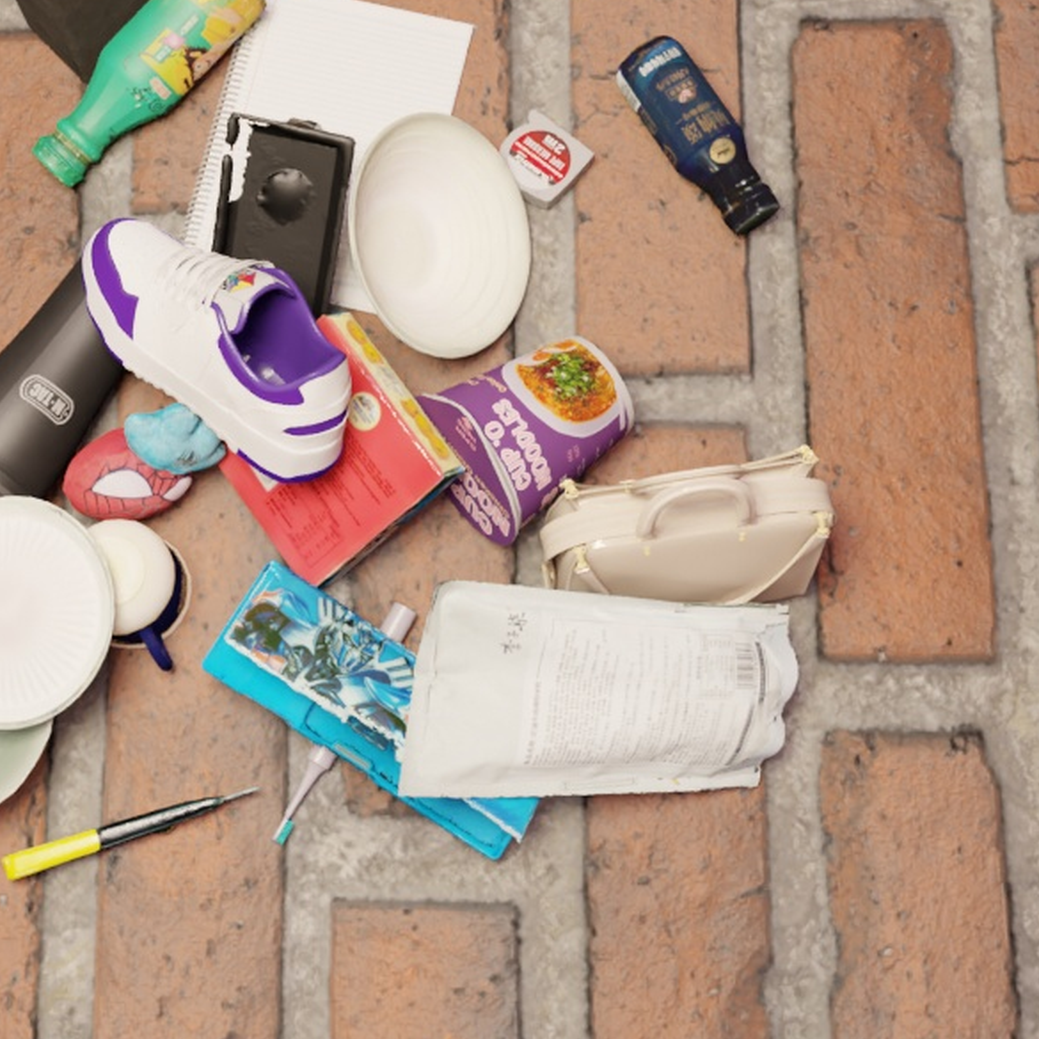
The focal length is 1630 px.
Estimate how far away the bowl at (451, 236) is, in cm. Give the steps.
Edges: (443, 113), (443, 359)
Physical span across the line of sight ≈ 18.0 cm
Apparent span = 359 - 113 = 246 px
Distance = focal length · physical span / apparent span = 1630 · 18.0 / 246 = 119.3 cm
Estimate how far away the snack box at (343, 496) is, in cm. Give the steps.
Edges: (317, 319), (444, 488)
Physical span across the line of sight ≈ 15.0 cm
Apparent span = √((444 - 317)² + (488 - 319)²) = 211 px
Distance = focal length · physical span / apparent span = 1630 · 15.0 / 211 = 115.9 cm
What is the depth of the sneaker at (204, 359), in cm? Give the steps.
Edges: (91, 238), (344, 438)
Physical span across the line of sight ≈ 21.6 cm
Apparent span = √((344 - 91)² + (438 - 238)²) = 323 px
Distance = focal length · physical span / apparent span = 1630 · 21.6 / 323 = 109.0 cm
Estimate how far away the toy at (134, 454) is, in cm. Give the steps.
Edges: (73, 508), (202, 420)
Physical span across the line of sight ≈ 11.1 cm
Apparent span = √((202 - 73)² + (508 - 420)²) = 156 px
Distance = focal length · physical span / apparent span = 1630 · 11.1 / 156 = 116.0 cm
